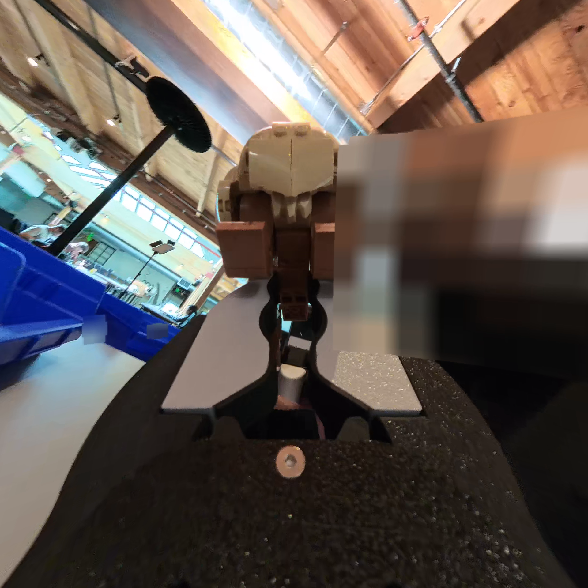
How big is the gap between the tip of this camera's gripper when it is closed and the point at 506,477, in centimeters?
11.3

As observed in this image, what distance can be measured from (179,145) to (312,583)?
5.404 m

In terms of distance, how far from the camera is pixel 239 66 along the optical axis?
2.021 meters

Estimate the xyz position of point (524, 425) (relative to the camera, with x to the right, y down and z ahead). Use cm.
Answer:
(21.1, 12.1, 22.7)

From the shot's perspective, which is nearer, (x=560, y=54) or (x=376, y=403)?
(x=376, y=403)

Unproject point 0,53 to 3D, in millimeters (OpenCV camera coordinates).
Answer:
(-4656, -3820, 3917)

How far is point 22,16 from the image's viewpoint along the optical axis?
10.945 ft

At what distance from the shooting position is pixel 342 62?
2158mm

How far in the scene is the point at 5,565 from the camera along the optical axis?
3.93 inches

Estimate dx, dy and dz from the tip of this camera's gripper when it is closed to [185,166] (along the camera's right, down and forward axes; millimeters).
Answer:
(-2090, -2459, 4622)

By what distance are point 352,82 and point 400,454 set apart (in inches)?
117.60

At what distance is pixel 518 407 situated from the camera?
0.240 meters

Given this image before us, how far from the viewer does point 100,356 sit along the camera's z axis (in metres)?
0.393

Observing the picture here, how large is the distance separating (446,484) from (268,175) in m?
0.102

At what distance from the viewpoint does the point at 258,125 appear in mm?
2183

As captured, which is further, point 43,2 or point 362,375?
point 43,2

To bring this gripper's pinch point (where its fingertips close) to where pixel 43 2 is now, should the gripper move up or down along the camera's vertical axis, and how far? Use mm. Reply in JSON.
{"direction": "up", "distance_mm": 3031}

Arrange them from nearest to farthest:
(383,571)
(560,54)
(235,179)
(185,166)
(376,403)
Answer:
(383,571)
(376,403)
(235,179)
(560,54)
(185,166)

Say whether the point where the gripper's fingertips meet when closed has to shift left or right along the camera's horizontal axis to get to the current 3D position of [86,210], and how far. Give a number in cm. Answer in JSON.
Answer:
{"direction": "left", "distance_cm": 101.6}

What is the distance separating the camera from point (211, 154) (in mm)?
3708

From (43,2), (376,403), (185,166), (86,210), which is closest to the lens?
(376,403)

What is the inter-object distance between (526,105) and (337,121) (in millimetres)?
1434

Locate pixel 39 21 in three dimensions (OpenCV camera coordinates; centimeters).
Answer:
(-323.7, -346.7, 314.3)

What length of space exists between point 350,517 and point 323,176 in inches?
3.90

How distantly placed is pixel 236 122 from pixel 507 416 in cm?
246.8

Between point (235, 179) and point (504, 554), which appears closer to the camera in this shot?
point (504, 554)

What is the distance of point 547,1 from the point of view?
56.72 inches
